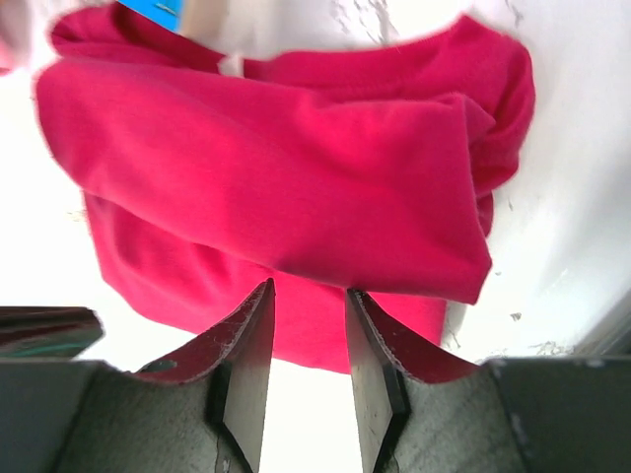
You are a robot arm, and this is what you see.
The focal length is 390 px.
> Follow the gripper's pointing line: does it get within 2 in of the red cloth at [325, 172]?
yep
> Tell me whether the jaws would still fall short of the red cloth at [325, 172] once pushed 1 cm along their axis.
yep
